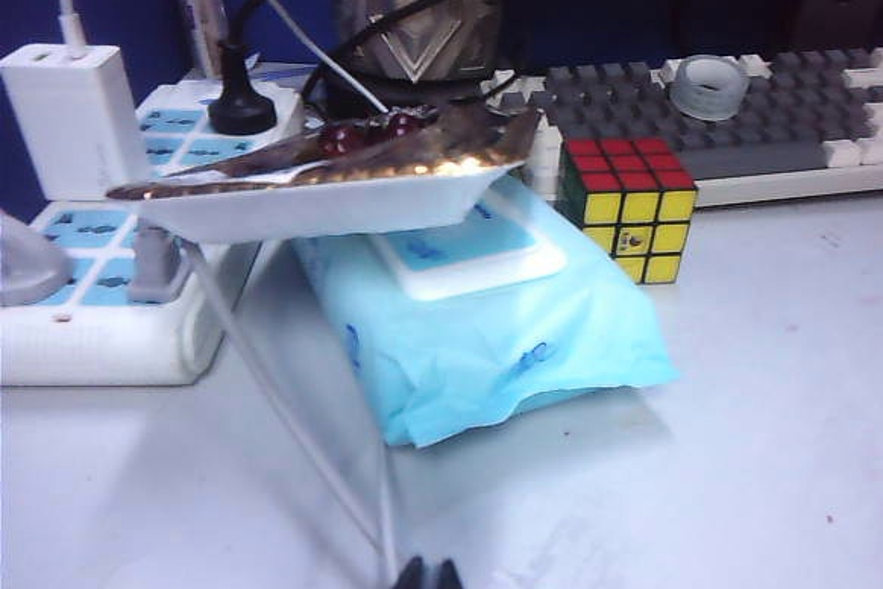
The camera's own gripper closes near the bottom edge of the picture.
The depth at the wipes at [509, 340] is 0.247m.
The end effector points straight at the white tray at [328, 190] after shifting 0.044m to the left and 0.004m up.
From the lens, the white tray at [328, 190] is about 0.209m away.
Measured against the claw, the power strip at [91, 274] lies left.
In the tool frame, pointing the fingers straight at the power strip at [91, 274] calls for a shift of 0.167m to the left and 0.059m down.
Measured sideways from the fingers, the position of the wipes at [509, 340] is 0.012m to the right.
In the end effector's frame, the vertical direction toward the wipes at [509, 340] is down.
